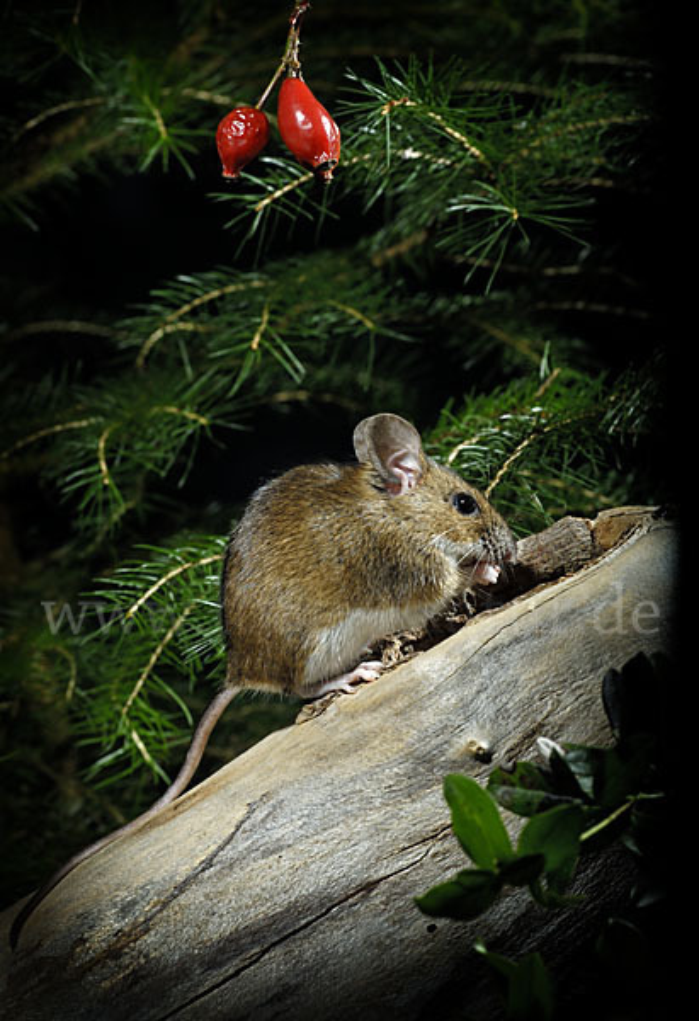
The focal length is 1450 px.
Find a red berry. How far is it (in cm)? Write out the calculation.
Location: (308, 128)
Endpoints: (284, 79), (330, 176)
Apparent size = √((330 - 284)² + (176 - 79)²) = 107 px
Actual size ≈ 2.3 cm
Distance from the camera = focal length · actual size / apparent size = 1450 · 2.3 / 107 = 31.2 cm
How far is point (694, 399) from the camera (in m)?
0.408
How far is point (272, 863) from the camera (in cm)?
32.6
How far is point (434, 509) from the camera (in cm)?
38.7
